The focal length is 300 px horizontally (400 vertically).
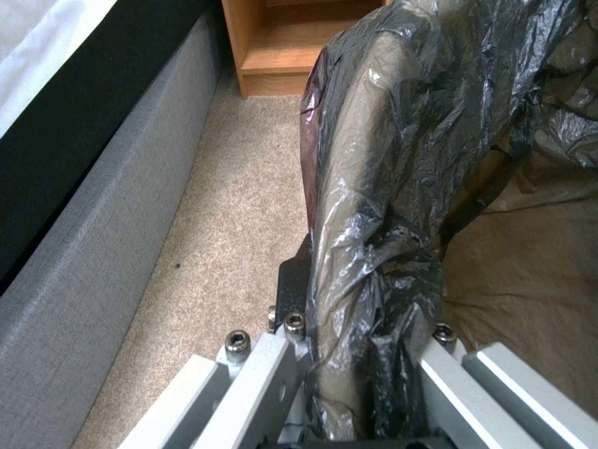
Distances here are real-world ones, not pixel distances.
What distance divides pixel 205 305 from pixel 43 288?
24.1 centimetres

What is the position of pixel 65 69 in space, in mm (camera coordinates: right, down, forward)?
(-324, -164, 421)

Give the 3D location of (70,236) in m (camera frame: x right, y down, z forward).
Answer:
(-0.330, 0.011, 0.438)

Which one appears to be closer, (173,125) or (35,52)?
(35,52)

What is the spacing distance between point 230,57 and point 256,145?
0.335 meters

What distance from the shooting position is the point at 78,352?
1.508 ft

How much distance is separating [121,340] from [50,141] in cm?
27.4

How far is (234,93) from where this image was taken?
88.6 centimetres

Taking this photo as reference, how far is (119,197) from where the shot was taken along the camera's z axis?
0.510m

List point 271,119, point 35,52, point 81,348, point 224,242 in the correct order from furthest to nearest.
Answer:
point 271,119
point 224,242
point 81,348
point 35,52

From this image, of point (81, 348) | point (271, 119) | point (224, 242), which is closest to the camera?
point (81, 348)

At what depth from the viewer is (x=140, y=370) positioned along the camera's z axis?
52.1 cm

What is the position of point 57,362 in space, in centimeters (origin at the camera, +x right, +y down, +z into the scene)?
(-34.3, 14.5, 42.9)

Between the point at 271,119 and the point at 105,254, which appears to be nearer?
the point at 105,254

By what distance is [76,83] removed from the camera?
1.450 ft

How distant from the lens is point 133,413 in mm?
486

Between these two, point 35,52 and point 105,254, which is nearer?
point 35,52

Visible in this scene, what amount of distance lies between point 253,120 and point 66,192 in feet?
1.525

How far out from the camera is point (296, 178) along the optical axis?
0.695 metres

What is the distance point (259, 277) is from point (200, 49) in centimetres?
48.9

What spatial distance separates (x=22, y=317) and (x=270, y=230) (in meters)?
0.393

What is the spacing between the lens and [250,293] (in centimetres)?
56.9

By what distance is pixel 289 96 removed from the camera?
853 millimetres
